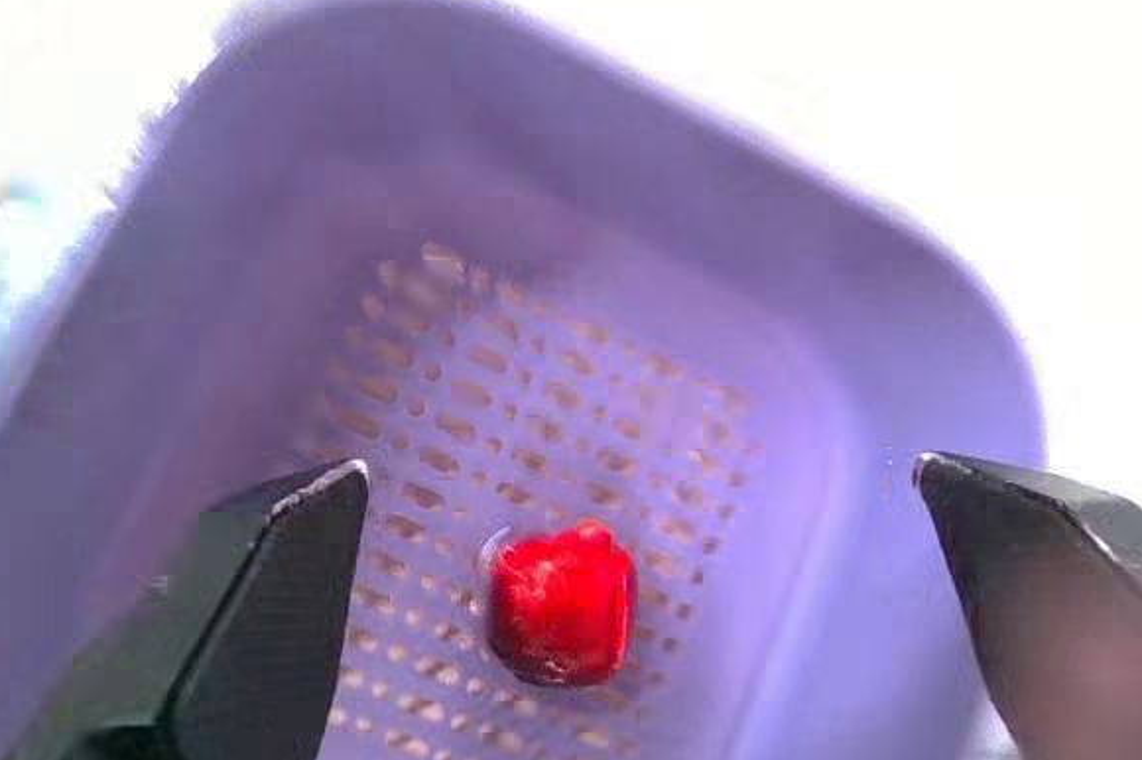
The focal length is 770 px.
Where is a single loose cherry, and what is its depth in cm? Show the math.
Location: (562, 601)
Edge pixels: (554, 533), (569, 686)
Span in pixels = sqrt((569 - 554)**2 + (686 - 533)**2) = 154 px
Physical span ~ 3.0 cm
Distance = focal length * physical span / span in pixels = 770 * 3.0 / 154 = 15.0 cm
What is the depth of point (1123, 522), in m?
0.071
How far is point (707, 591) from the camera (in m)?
0.173
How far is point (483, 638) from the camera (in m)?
0.163
